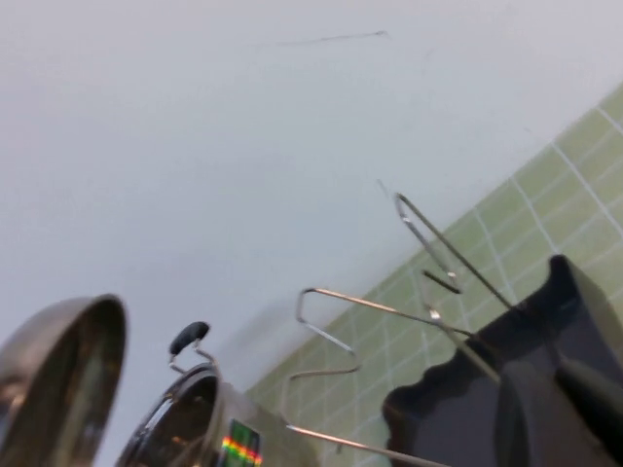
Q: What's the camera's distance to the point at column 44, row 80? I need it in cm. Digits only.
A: 55.5
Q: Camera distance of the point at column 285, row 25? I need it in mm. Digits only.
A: 531
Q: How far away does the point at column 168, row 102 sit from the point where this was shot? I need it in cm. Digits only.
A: 57.0
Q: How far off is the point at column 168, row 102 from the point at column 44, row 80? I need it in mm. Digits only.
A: 114
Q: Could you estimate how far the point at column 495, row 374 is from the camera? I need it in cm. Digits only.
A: 47.3
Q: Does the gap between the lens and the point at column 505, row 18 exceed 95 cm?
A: nope
